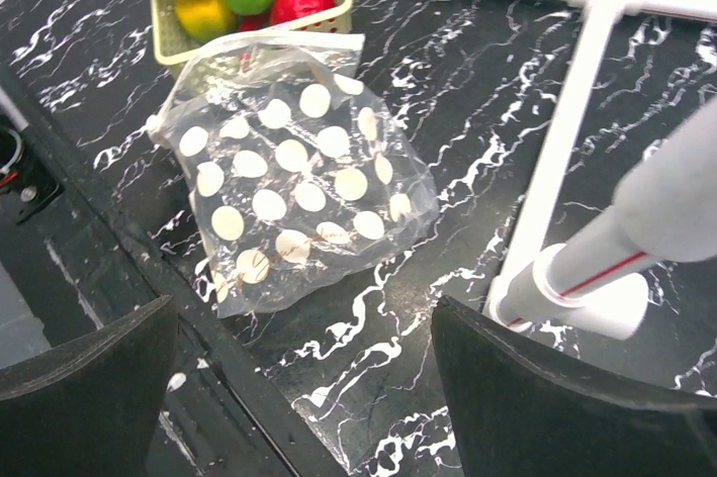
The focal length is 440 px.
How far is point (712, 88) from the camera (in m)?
0.41
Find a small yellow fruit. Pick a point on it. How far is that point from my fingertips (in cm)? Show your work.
Where the fingertips would meet: at (286, 299), depth ≈ 14.9 cm
Small yellow fruit: at (206, 19), depth ≈ 50.1 cm
Forward = object depth − fingertip depth = 50.1 − 14.9 = 35.2 cm
Right of the fingertips ≈ -11.1 cm
Down from the fingertips ≈ -27.9 cm
Total distance = √(forward² + right² + down²) = √(35.2² + (-11.1)² + (-27.9)²) = 46.3 cm
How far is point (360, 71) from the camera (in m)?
0.50
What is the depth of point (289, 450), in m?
0.39
